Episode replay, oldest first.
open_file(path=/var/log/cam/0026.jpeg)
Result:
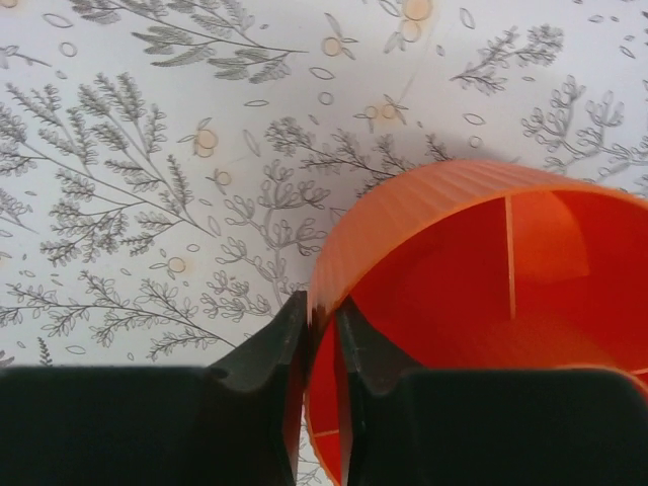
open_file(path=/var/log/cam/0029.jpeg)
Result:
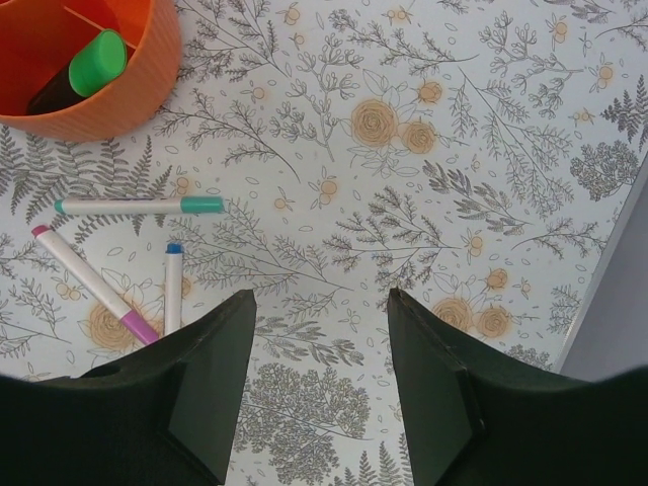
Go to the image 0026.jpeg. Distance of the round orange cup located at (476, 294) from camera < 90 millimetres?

no

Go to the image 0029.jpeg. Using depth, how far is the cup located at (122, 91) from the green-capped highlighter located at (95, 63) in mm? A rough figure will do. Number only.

23

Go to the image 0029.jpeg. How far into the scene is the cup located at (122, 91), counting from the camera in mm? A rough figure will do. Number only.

227

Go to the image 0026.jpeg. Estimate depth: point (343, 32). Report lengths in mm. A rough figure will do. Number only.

181

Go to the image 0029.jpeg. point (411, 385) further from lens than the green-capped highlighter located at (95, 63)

no

